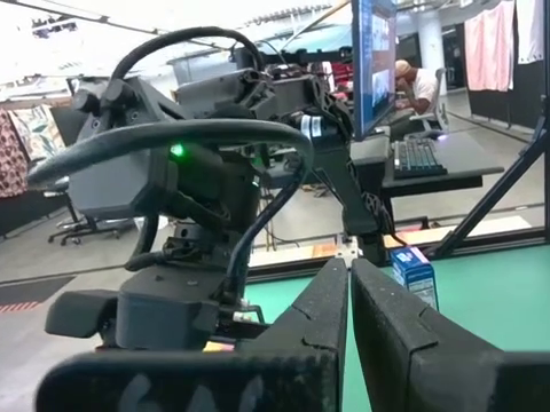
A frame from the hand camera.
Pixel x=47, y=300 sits 3.196 metres from the camera.
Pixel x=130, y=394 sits 0.038 metres from the camera.
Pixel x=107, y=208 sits 0.208 metres from the camera.
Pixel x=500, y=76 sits 4.925 metres from the camera.
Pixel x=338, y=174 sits 0.578 metres from the camera.
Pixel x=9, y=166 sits 5.349 metres from the camera.
